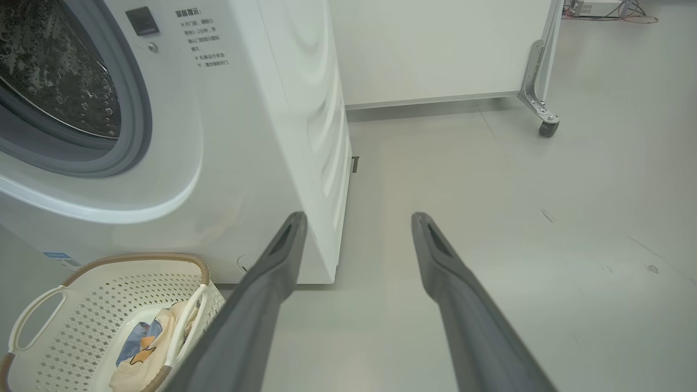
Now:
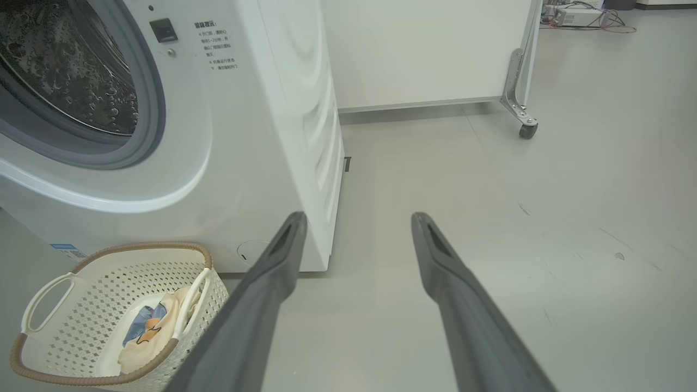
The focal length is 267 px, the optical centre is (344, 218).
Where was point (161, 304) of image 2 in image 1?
[156, 320]
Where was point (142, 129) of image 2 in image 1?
[128, 132]
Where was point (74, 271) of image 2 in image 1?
[65, 283]
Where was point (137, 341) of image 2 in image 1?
[131, 361]
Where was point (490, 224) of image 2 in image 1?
[510, 231]
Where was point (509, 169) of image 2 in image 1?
[529, 171]
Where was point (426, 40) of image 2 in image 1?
[440, 31]
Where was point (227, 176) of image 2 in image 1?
[222, 186]
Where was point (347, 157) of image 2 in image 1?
[355, 156]
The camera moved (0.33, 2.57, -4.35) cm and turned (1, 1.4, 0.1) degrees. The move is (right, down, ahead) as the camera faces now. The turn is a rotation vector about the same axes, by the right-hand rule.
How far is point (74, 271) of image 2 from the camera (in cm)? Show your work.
Same point in image 1: (65, 283)
Lens distortion: too large to triangulate
Depth ≈ 48.3 cm
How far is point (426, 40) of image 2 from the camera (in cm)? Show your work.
Same point in image 1: (440, 31)
Lens distortion: small
Corrected for the turn = (440, 31) rotated by (-1, -1.4, -0.1) degrees = (431, 39)
Shift in x = 431 - 426 = 5 px, too small to triangulate
Depth ≈ 82.7 cm
